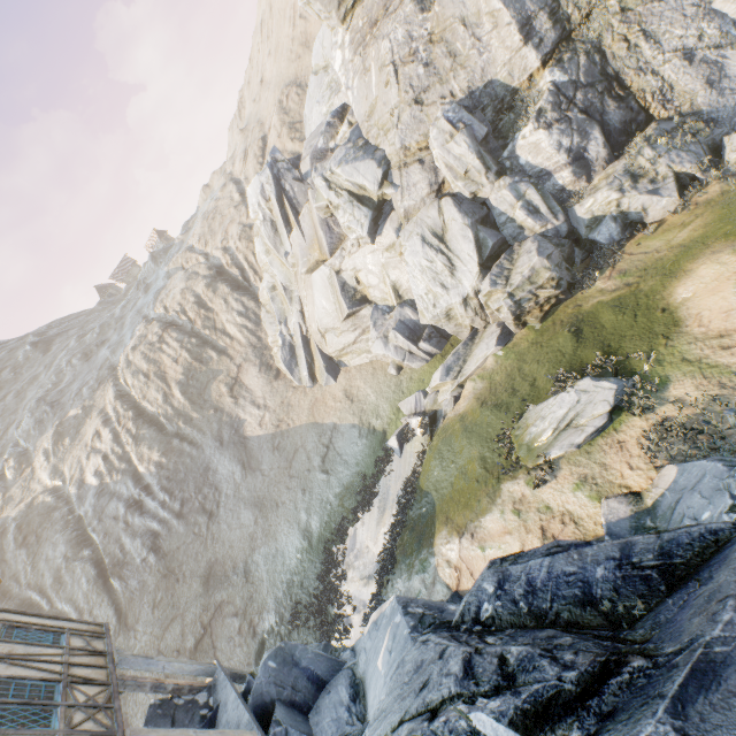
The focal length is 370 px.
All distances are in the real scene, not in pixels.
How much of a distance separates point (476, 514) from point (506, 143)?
1601 cm

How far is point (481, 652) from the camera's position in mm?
3912

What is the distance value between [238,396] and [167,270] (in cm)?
3232

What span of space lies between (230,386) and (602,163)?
30032 millimetres

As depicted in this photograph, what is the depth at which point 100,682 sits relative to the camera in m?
7.96

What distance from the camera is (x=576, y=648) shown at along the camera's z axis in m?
3.82

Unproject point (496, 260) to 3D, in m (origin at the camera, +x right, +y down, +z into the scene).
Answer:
(6.09, -5.11, 17.48)

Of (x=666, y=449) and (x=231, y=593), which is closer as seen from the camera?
(x=666, y=449)

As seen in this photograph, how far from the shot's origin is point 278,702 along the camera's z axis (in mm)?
9906

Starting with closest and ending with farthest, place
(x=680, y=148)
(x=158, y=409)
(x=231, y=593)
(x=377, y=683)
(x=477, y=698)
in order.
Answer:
(x=477, y=698)
(x=377, y=683)
(x=680, y=148)
(x=231, y=593)
(x=158, y=409)

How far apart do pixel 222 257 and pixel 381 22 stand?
27.4 m

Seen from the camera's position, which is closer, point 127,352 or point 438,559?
point 438,559

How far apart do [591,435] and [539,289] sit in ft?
21.6

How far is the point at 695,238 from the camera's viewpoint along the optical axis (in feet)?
38.1

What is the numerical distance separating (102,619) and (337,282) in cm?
2913

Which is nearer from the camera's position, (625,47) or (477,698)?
(477,698)

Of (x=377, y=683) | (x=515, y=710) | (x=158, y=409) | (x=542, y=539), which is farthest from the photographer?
(x=158, y=409)

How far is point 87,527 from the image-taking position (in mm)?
31438

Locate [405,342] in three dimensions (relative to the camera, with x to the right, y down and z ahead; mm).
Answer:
(2166, -1500, 21328)

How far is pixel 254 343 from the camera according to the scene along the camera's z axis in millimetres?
33562

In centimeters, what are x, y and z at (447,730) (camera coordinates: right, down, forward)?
(70, 318, 322)

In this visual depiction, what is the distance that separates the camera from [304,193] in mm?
25422

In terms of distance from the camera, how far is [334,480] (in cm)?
2238
